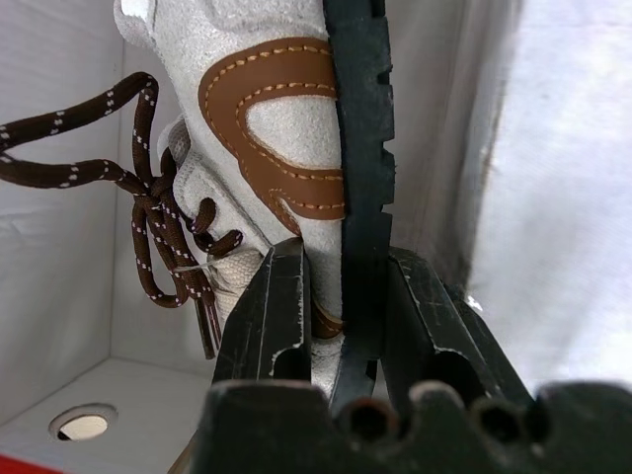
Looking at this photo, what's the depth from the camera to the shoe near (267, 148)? Roughly 8.2 cm.
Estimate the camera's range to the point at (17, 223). Roughly 21.9 cm.
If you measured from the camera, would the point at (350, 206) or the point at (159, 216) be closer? The point at (350, 206).
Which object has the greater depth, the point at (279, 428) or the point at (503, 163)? The point at (503, 163).
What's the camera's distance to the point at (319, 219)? Roughly 8.2 cm.
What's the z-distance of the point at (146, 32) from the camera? Roughly 8.7 cm.
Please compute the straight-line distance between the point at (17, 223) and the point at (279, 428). Roughly 23.7 cm.
